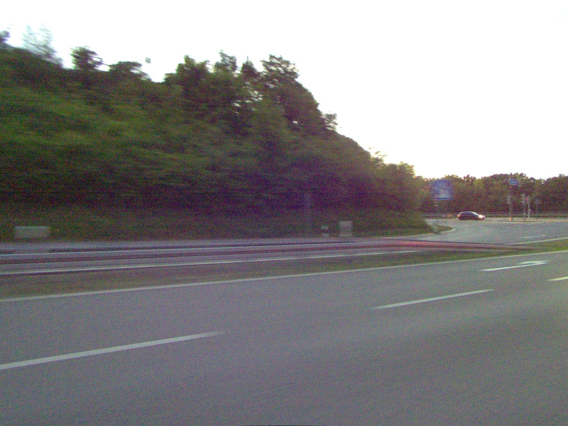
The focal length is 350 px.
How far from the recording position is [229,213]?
24200 millimetres

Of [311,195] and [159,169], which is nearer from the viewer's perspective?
[159,169]

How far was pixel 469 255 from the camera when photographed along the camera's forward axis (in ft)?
48.8

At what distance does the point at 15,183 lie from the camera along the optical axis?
724 inches

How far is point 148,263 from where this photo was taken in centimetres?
841

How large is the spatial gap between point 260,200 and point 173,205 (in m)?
6.24

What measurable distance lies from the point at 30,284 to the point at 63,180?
13.4 metres

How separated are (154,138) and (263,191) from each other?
8540 millimetres

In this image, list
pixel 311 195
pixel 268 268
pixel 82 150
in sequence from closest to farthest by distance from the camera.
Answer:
1. pixel 268 268
2. pixel 82 150
3. pixel 311 195

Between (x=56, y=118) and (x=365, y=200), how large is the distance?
24.2 meters

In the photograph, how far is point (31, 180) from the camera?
61.4 ft

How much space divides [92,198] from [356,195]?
20.6m

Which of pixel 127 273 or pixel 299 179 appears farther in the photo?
pixel 299 179

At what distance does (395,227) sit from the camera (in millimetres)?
30930

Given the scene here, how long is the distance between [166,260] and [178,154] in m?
17.5

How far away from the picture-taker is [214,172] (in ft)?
78.7

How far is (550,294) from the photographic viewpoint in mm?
7236

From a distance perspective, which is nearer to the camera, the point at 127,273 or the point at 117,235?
the point at 127,273

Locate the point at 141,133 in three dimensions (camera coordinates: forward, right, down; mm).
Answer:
(24499, -9960, -5321)

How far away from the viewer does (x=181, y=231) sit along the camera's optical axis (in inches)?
833

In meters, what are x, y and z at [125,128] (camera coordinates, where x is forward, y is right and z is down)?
(23.74, -10.74, -5.52)

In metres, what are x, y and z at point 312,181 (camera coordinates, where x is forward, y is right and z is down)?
(27.78, 2.25, -2.40)

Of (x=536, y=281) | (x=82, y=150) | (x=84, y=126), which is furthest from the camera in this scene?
(x=84, y=126)
